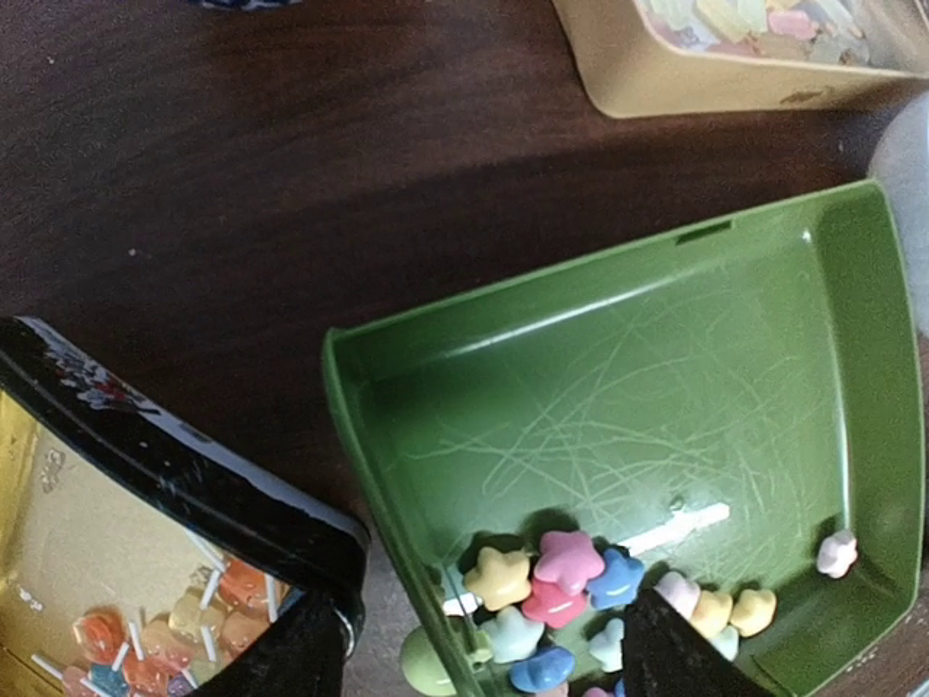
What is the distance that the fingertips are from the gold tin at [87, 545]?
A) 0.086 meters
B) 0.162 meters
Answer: B) 0.162 meters
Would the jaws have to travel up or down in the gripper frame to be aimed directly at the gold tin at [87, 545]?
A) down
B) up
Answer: A) down
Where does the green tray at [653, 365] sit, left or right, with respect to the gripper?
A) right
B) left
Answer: A) right
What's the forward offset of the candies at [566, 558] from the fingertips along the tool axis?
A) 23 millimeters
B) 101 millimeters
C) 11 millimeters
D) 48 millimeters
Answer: D) 48 millimeters
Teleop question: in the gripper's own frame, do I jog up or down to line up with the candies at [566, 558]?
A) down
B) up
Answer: A) down
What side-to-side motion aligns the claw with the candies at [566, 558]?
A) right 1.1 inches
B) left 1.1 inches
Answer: A) right 1.1 inches
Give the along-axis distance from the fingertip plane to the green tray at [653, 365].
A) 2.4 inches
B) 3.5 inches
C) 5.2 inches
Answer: B) 3.5 inches
